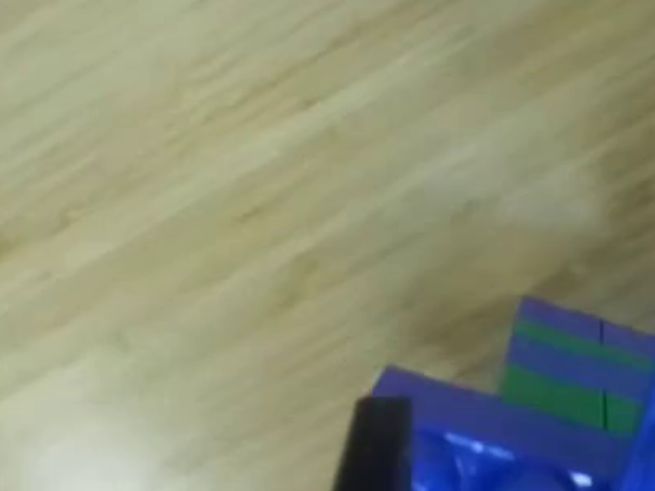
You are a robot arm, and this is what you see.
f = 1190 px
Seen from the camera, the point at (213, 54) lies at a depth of 0.457m.
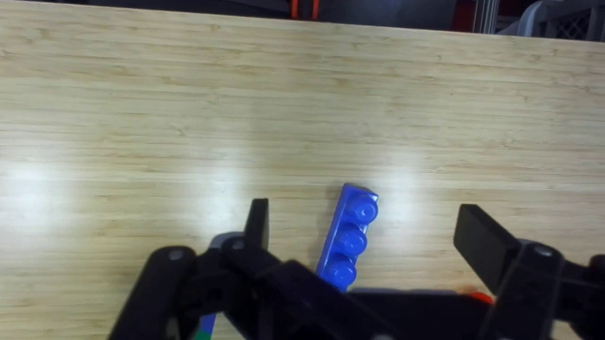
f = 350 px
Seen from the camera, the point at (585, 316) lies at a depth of 0.113m.
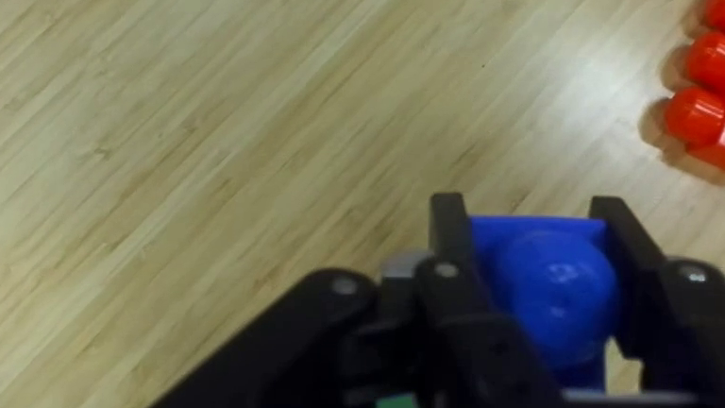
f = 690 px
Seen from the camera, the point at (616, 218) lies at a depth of 0.151m.
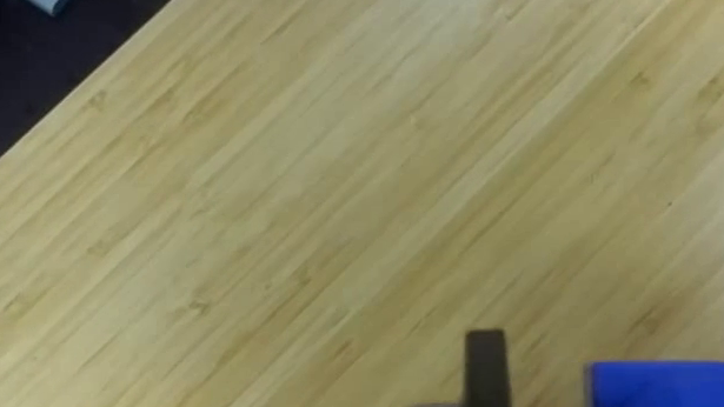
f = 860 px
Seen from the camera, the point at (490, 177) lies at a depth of 0.352m.
